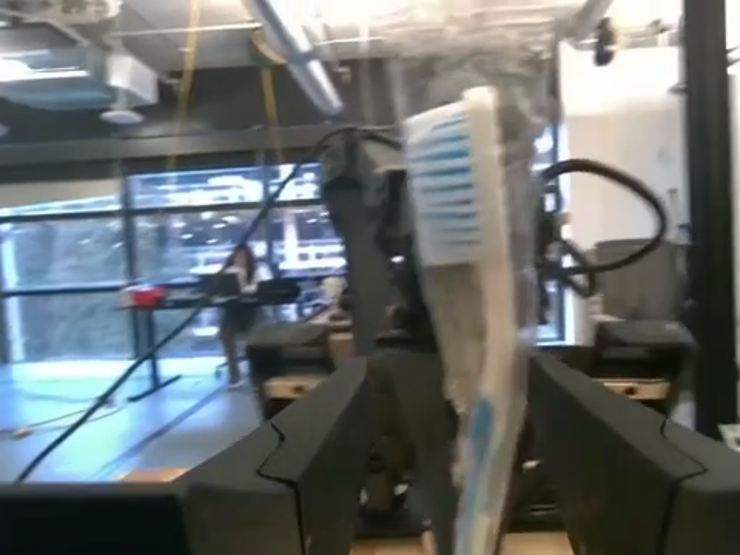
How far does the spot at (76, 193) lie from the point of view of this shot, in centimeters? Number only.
468
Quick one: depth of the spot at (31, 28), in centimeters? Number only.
379
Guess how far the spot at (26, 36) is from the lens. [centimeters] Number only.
387
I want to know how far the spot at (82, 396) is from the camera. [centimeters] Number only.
410
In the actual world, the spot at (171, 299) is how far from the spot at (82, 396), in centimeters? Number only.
103
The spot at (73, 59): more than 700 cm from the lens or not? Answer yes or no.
No.
